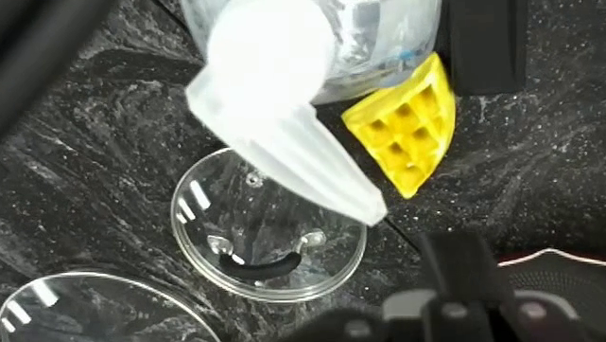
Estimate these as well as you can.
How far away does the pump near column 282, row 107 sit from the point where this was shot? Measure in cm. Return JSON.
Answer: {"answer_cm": 19.9}
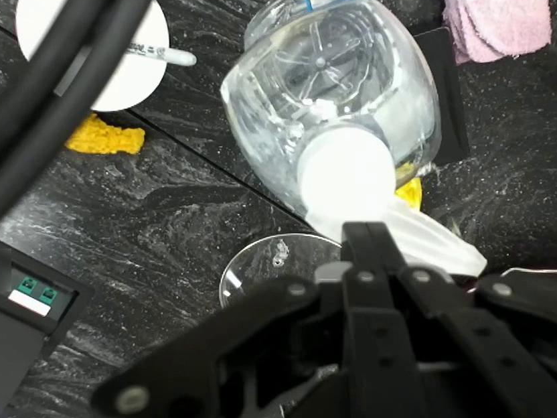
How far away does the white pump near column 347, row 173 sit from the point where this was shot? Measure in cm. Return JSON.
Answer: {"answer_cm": 19.7}
